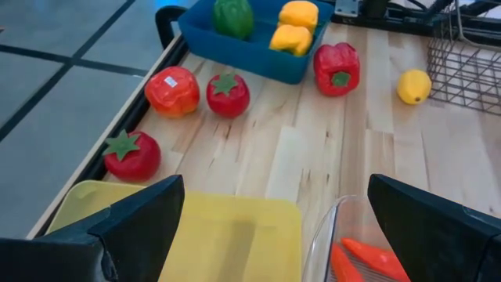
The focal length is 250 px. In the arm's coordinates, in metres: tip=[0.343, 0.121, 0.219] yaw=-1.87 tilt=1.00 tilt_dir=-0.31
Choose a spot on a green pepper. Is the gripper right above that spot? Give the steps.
Green pepper: at (232, 12)
Where the gripper would land: (262, 280)
Gap right in the picture ~ -0.048 m
Gap up in the picture ~ 0.426 m
Picture right, in the arm's axes = (cos(yaw), sin(yaw)) = (cos(-1.87), sin(-1.87)) = (-0.295, -0.956)
Picture up, in the arm's axes = (-sin(yaw), cos(yaw)) = (0.956, -0.295)
Move = gap right * picture right + gap up * picture up = -0.048 * (-0.295, -0.956) + 0.426 * (0.956, -0.295) = (0.421, -0.080) m
Target = tip + move = (0.343, 0.121) + (0.421, -0.080) = (0.764, 0.041) m
Length of the move = sqrt(0.421**2 + (-0.080)**2) = 0.429 m
Lined up (within 0.02 m)? 0.429 >= 0.02, so no
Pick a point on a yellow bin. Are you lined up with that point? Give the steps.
Yellow bin: at (237, 243)
Where the gripper would land: (262, 280)
Gap right in the picture ~ -0.029 m
Gap up in the picture ~ 0.040 m
Picture right, in the arm's axes = (cos(yaw), sin(yaw)) = (cos(-1.87), sin(-1.87)) = (-0.295, -0.956)
Picture up, in the arm's axes = (-sin(yaw), cos(yaw)) = (0.956, -0.295)
Move = gap right * picture right + gap up * picture up = -0.029 * (-0.295, -0.956) + 0.040 * (0.956, -0.295) = (0.047, 0.016) m
Target = tip + move = (0.343, 0.121) + (0.047, 0.016) = (0.390, 0.137) m
Length of the move = sqrt(0.047**2 + 0.016**2) = 0.050 m
Lined up (within 0.02 m)? 0.050 >= 0.02, so no
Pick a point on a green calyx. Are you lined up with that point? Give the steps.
Green calyx: at (120, 144)
Where the gripper would land: (262, 280)
Gap right in the picture ~ -0.173 m
Gap up in the picture ~ 0.138 m
Picture right, in the arm's axes = (cos(yaw), sin(yaw)) = (cos(-1.87), sin(-1.87)) = (-0.295, -0.956)
Picture up, in the arm's axes = (-sin(yaw), cos(yaw)) = (0.956, -0.295)
Move = gap right * picture right + gap up * picture up = -0.173 * (-0.295, -0.956) + 0.138 * (0.956, -0.295) = (0.183, 0.125) m
Target = tip + move = (0.343, 0.121) + (0.183, 0.125) = (0.526, 0.246) m
Length of the move = sqrt(0.183**2 + 0.125**2) = 0.222 m
Lined up (within 0.02 m)? 0.222 >= 0.02, so no
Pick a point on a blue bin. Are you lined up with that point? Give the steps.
Blue bin: at (247, 55)
Where the gripper would land: (262, 280)
Gap right in the picture ~ -0.018 m
Gap up in the picture ~ 0.337 m
Picture right, in the arm's axes = (cos(yaw), sin(yaw)) = (cos(-1.87), sin(-1.87)) = (-0.295, -0.956)
Picture up, in the arm's axes = (-sin(yaw), cos(yaw)) = (0.956, -0.295)
Move = gap right * picture right + gap up * picture up = -0.018 * (-0.295, -0.956) + 0.337 * (0.956, -0.295) = (0.327, -0.082) m
Target = tip + move = (0.343, 0.121) + (0.327, -0.082) = (0.670, 0.039) m
Length of the move = sqrt(0.327**2 + (-0.082)**2) = 0.337 m
Lined up (within 0.02 m)? 0.337 >= 0.02, so no
